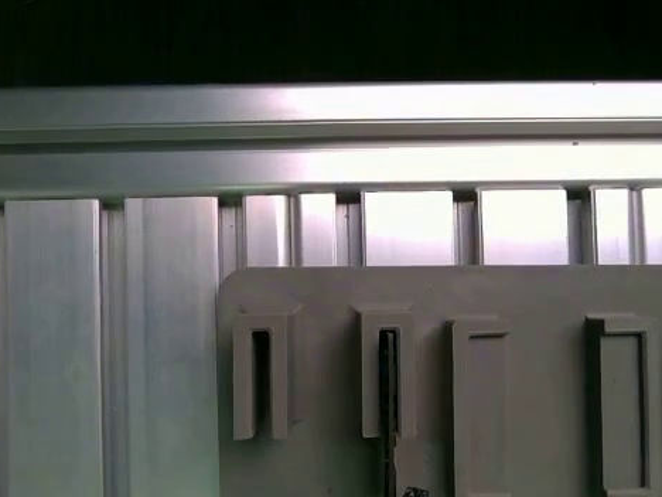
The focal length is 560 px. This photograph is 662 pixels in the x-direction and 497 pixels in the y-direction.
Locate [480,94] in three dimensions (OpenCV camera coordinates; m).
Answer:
(0.051, -0.052, 0.192)

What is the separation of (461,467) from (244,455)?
69mm

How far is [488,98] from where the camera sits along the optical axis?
0.630ft

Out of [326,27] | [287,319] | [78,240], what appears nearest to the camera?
[287,319]

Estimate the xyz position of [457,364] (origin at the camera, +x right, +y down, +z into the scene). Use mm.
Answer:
(39, 36, 169)

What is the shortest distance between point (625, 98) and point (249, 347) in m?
0.15

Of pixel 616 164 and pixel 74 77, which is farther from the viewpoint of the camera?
pixel 74 77

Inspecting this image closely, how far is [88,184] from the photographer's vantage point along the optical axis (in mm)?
190

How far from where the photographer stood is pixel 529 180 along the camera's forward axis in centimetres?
19.1

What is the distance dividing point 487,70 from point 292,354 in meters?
0.81

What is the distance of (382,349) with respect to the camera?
16.9cm

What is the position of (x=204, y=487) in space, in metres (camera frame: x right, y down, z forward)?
(-0.042, 0.078, 0.180)

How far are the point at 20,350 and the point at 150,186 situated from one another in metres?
0.07

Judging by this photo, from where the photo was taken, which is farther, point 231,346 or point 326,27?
point 326,27

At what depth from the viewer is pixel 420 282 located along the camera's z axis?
0.18 meters

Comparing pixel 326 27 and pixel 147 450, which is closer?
pixel 147 450

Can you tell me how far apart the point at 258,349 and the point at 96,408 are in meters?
0.06

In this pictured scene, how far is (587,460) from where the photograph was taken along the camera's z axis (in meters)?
0.17

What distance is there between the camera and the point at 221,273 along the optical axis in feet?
0.61

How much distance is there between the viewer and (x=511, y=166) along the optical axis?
19.1 centimetres

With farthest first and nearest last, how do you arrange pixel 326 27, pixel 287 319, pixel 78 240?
pixel 326 27 → pixel 78 240 → pixel 287 319

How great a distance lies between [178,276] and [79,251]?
0.111 feet

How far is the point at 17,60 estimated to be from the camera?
890 millimetres
